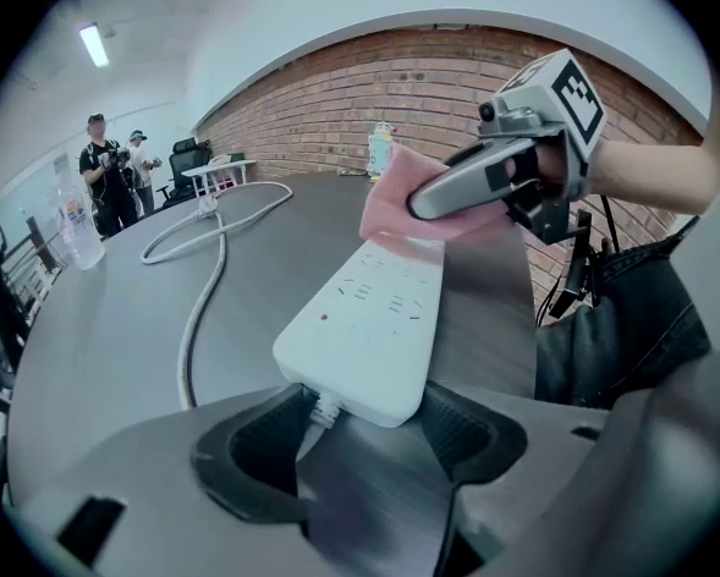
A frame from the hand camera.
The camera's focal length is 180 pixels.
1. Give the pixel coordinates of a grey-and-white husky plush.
Grey-and-white husky plush not found.
